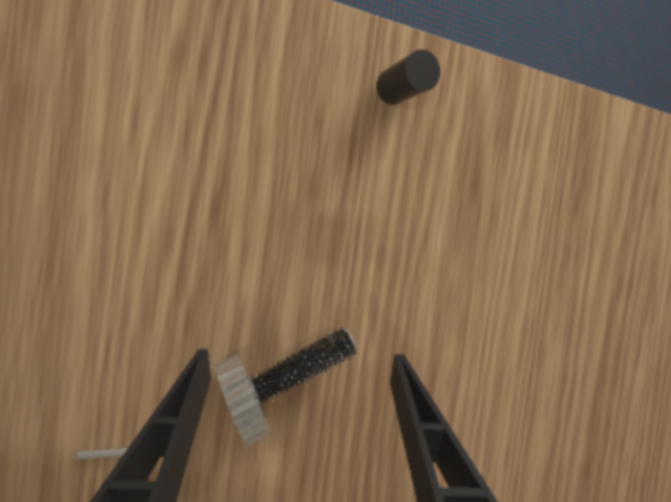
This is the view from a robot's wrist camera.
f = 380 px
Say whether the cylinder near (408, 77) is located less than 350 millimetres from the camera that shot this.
Yes.

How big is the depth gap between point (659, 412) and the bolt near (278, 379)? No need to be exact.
About 199 millimetres.

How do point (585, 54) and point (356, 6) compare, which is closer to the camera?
Point (356, 6).

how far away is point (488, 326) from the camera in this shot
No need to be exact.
About 320 millimetres.

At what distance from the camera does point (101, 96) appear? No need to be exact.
About 192 millimetres.

